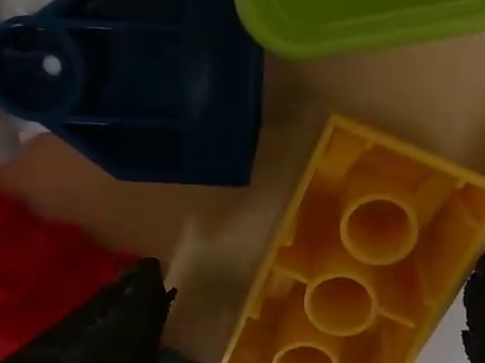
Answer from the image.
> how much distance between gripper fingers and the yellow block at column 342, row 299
About 0.3 inches.
